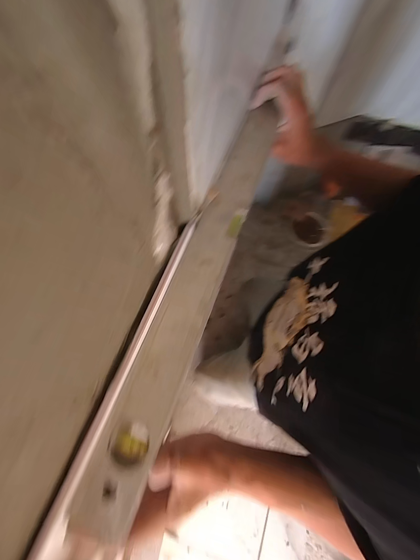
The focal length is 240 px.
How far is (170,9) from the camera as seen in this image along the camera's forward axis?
0.344ft

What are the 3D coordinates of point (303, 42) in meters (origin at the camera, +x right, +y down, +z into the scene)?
(0.242, -0.617, 0.620)

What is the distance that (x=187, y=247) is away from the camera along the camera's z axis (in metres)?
0.258

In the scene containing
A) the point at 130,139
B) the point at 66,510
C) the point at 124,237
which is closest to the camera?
the point at 130,139

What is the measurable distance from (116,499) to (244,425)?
0.790 m

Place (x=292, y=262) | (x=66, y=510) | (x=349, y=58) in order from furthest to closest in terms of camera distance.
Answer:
(x=292, y=262) > (x=349, y=58) > (x=66, y=510)

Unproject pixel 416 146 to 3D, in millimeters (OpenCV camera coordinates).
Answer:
(811, -524, 936)

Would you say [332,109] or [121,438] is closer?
[121,438]

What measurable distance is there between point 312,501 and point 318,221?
113.9cm

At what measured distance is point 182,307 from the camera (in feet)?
0.790

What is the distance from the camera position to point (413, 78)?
2.467 feet

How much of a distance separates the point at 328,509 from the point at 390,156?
1.234 m

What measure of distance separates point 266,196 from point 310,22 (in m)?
0.612

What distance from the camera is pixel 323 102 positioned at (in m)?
0.830

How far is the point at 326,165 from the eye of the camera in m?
0.395

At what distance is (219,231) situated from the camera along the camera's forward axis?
0.273 metres

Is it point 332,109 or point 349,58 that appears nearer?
point 349,58

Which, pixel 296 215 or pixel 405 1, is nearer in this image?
pixel 405 1

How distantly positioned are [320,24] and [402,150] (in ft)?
2.152

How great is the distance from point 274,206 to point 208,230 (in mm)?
1024

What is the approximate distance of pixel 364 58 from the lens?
708 millimetres

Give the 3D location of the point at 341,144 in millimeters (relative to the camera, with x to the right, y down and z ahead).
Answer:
(556, -575, 1012)

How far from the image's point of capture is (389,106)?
0.838 m
